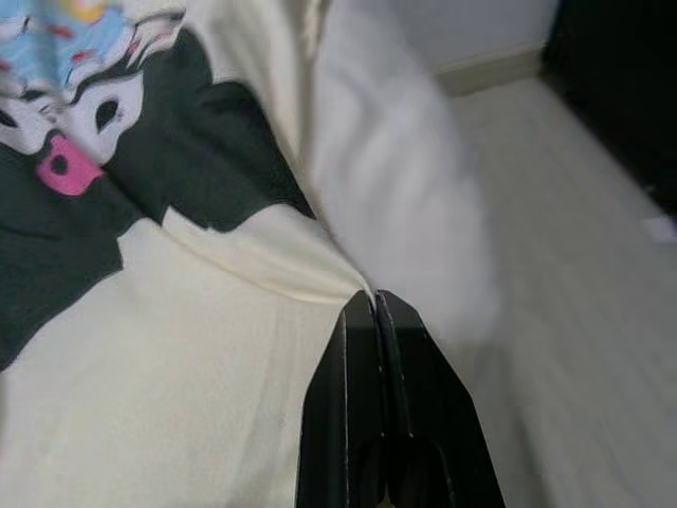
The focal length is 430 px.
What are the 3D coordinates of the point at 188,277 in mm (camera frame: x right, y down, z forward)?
(-44, 9, 125)

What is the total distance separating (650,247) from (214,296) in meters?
0.92

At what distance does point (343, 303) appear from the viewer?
111mm

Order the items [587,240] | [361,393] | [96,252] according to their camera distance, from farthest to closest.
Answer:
[587,240] > [96,252] > [361,393]

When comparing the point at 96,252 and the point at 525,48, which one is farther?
the point at 525,48

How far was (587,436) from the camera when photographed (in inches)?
21.66

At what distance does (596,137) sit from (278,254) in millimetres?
895

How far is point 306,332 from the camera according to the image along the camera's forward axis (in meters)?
0.11

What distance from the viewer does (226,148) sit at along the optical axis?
0.13m

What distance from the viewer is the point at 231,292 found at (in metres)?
0.12

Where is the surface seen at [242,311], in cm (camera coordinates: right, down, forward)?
(-2.6, 1.7, 11.8)

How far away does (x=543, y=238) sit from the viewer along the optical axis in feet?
2.67

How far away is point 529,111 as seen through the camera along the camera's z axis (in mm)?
898

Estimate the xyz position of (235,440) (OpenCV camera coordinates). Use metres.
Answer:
(-0.024, 0.045, 0.100)

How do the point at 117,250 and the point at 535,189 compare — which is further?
the point at 535,189

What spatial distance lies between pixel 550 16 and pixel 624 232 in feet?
1.46

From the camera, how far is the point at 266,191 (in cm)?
12.3

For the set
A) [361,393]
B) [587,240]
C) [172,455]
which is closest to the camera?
[361,393]

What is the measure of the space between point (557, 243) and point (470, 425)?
841 millimetres

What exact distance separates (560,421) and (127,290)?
0.60 metres

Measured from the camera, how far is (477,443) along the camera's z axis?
6.7cm
